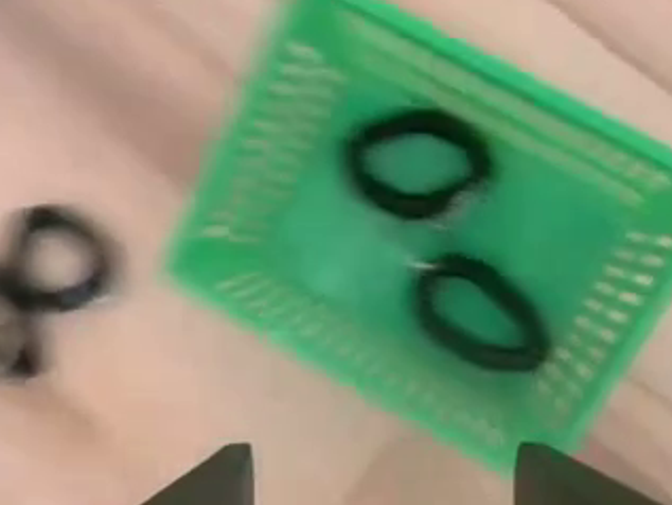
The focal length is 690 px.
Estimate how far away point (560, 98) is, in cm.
20.9
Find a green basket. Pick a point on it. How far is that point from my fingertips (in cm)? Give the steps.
Where the fingertips would meet: at (391, 473), depth ~ 10.9 cm
Green basket: at (596, 321), depth ~ 25.0 cm
Forward = object depth - fingertip depth = 25.0 - 10.9 = 14.1 cm
Right of the fingertips ~ 8.8 cm
Down from the fingertips ~ -3.1 cm
Straight-line distance = sqrt(forward**2 + right**2 + down**2) = sqrt(14.1**2 + 8.8**2 + (-3.1)**2) = 16.9 cm
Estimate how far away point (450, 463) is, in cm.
29.0
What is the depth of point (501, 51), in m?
0.263
